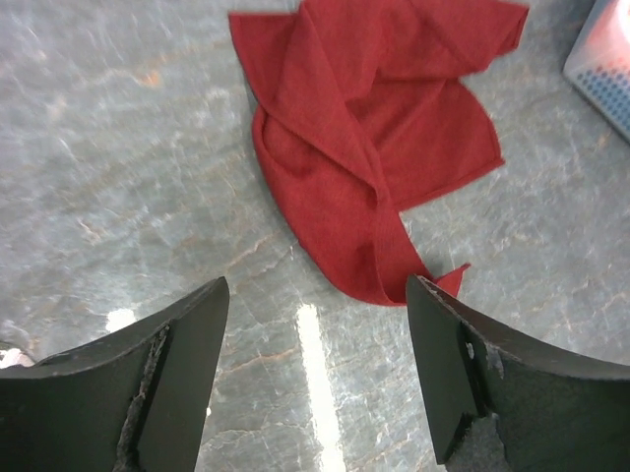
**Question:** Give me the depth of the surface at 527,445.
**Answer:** Somewhere near 6.6 centimetres.

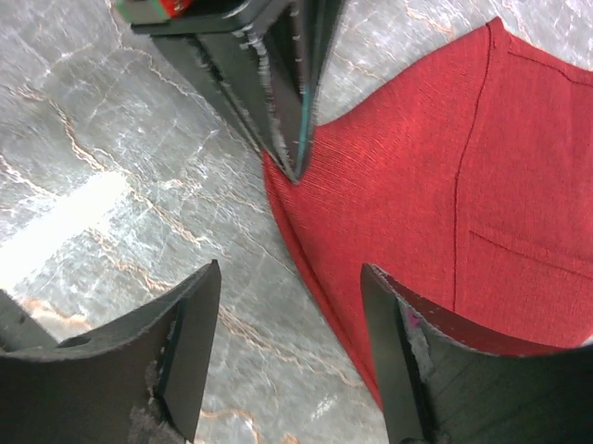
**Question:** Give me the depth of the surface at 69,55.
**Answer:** Somewhere near 17.5 centimetres.

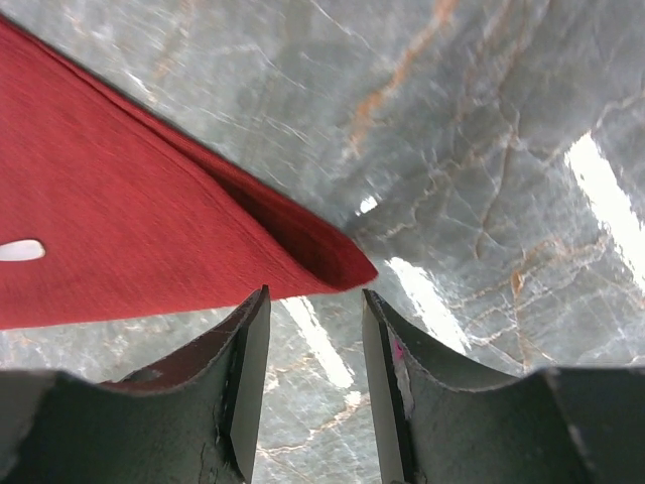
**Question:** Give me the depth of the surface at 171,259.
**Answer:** Somewhere near 23.2 centimetres.

